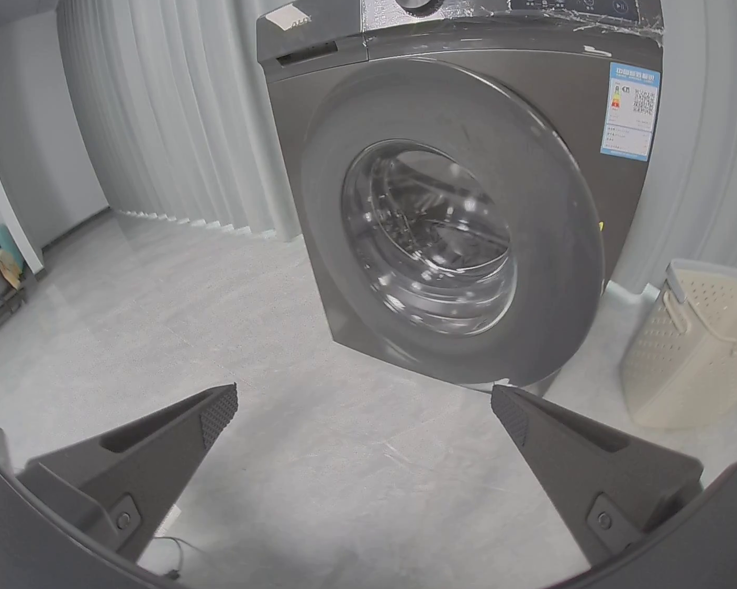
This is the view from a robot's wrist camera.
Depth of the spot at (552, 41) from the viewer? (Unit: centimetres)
18.3 centimetres.
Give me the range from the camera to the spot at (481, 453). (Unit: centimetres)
56.4 centimetres.
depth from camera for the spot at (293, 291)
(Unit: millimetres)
1080 millimetres.
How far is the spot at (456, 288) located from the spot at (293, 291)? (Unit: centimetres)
73.4 centimetres.
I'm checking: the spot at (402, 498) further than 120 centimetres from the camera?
No.
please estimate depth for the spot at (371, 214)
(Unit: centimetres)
50.5 centimetres.
